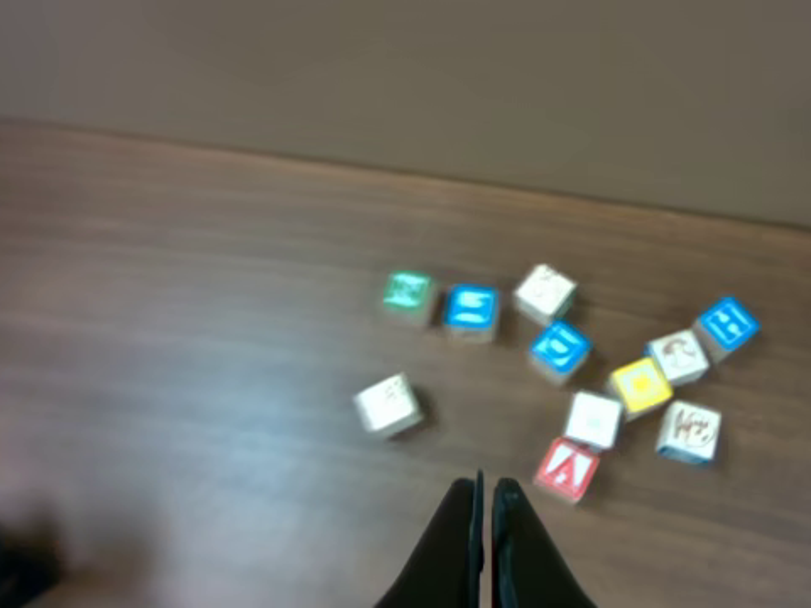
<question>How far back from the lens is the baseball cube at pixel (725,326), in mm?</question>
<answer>375 mm</answer>
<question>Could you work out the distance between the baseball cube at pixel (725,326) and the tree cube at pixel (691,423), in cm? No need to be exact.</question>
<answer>7 cm</answer>
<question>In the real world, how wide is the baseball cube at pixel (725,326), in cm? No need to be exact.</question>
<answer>4 cm</answer>
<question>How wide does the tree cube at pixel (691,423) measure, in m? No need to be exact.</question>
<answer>0.03 m</answer>
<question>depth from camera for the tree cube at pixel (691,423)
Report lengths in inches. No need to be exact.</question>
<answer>14 in</answer>
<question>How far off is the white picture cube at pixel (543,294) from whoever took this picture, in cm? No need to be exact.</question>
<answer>40 cm</answer>
